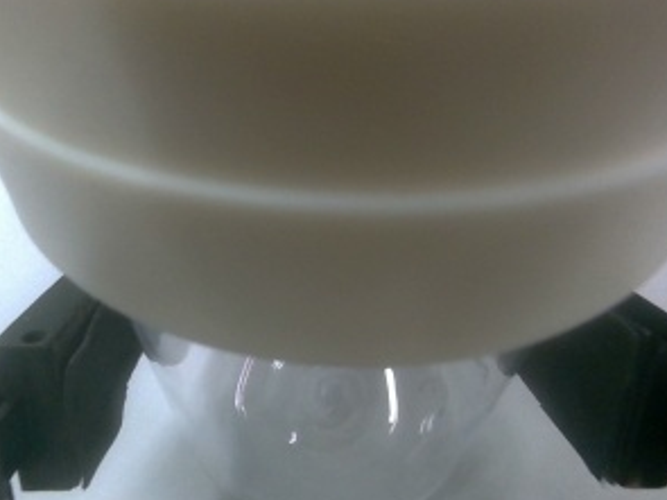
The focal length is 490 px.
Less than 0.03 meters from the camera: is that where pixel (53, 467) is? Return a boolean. false
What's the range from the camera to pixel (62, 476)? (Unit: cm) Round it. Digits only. 7
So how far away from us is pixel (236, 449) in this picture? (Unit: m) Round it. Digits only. 0.10
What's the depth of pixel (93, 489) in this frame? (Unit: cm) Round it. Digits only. 11
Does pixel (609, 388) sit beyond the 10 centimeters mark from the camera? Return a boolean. false
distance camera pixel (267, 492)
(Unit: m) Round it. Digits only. 0.09
